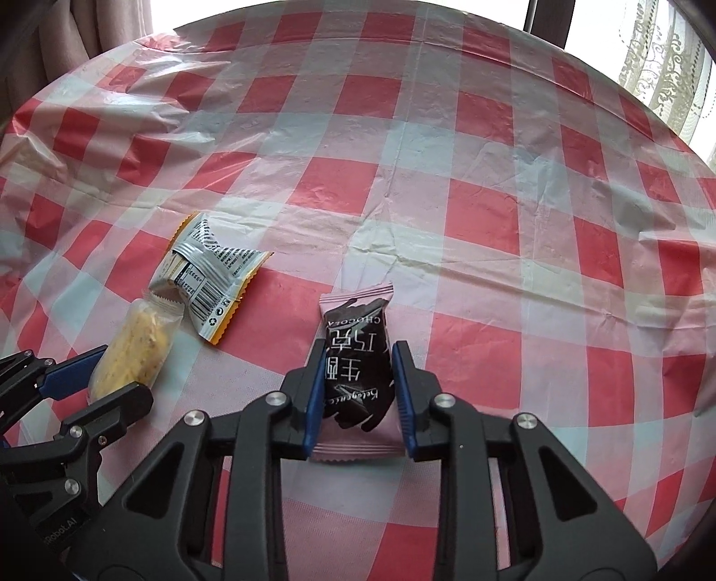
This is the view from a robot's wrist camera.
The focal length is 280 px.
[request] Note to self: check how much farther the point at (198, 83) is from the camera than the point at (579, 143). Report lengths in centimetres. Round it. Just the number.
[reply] 4
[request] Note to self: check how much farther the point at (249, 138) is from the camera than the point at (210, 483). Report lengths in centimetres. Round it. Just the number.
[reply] 18
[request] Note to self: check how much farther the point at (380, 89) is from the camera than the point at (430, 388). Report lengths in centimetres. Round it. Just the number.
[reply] 13
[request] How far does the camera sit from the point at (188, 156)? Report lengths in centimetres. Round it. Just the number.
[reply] 22
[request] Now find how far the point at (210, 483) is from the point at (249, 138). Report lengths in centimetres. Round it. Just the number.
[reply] 27
